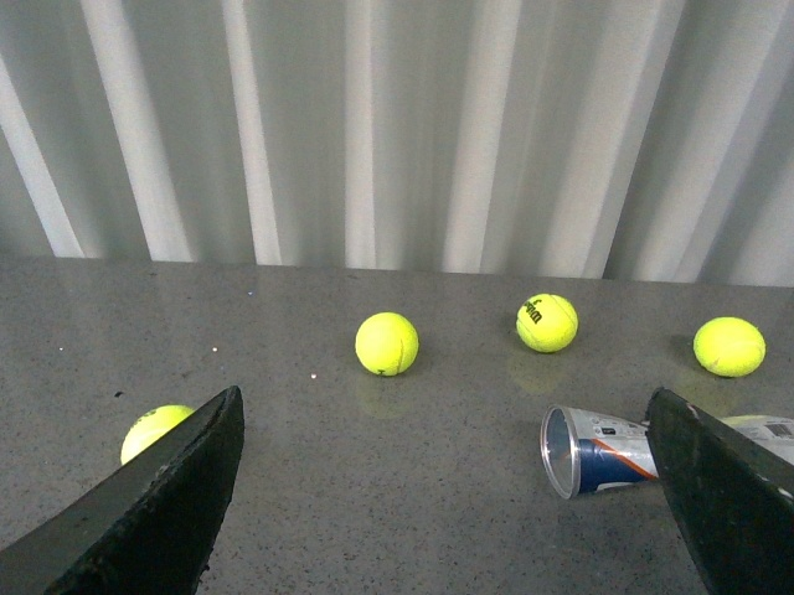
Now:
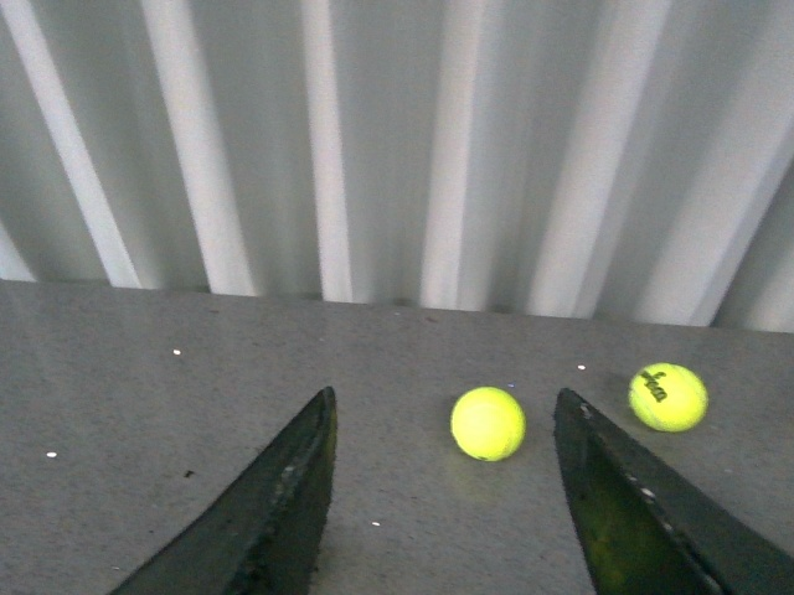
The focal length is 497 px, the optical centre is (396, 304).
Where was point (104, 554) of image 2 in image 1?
[36, 453]
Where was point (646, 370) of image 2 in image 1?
[529, 300]
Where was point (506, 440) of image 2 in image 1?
[399, 352]
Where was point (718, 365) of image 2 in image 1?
[603, 306]
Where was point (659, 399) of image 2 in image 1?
[536, 321]
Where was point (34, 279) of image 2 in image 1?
out of view
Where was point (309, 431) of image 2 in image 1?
on the gripper
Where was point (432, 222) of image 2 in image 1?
[347, 184]
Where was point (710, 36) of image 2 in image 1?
[567, 19]
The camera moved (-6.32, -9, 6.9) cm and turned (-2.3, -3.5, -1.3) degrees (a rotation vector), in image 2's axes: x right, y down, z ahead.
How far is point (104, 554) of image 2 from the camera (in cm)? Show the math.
Match in image 1: (36, 453)
Lens distortion: small
With the camera's turn undone = (36, 453) rotated by (2.3, 3.5, 1.3) degrees = (81, 419)
Parallax in y = 419 − 554 = -135 px
Pixels from centre = 419 − 304 = 115 px
Depth = (focal length × move down − pixels from centre × move ahead) / parallax = (497 × (-9) − 115 × 6.9) / (-135) = (-4473 − 793.5) / (-135) = -5266.5 / (-135) = 39.0 cm
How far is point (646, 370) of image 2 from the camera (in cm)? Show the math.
Match in image 1: (529, 300)
Lens distortion: small
With the camera's turn undone = (529, 300) rotated by (2.3, 3.5, 1.3) degrees = (563, 283)
Parallax in y = 283 − 370 = -87 px
Pixels from centre = 283 − 304 = -21 px
Depth = (focal length × move down − pixels from centre × move ahead) / parallax = (497 × (-9) − (-21) × 6.9) / (-87) = (-4473 − (-144.9)) / (-87) = -4328.1 / (-87) = 49.7 cm
